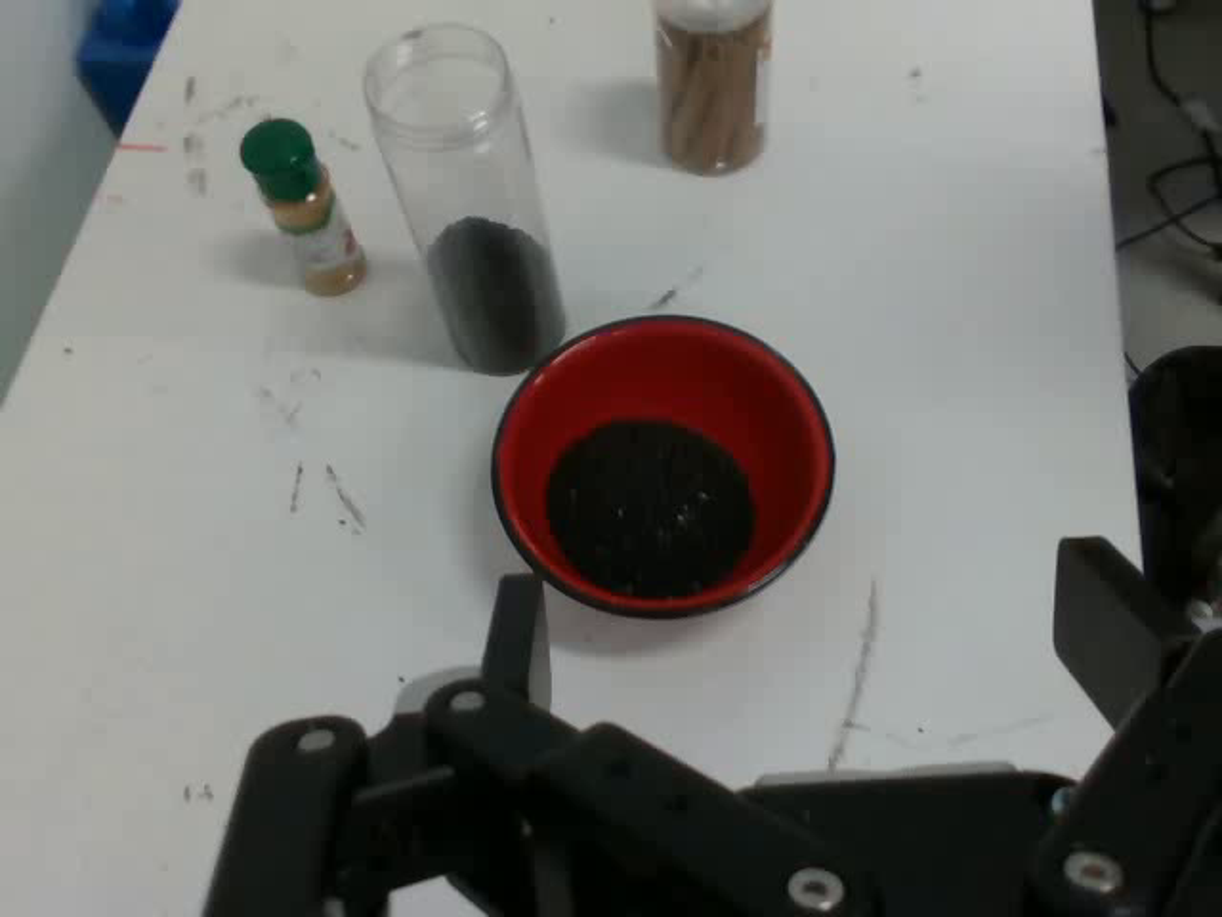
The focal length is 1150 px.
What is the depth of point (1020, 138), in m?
0.666
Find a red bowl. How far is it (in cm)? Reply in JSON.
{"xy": [697, 373], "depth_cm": 56.5}
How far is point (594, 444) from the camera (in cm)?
56.7
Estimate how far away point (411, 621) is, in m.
0.553
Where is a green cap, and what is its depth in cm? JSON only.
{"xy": [277, 148], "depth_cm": 57.3}
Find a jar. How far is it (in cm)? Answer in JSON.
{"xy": [443, 104], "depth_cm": 49.3}
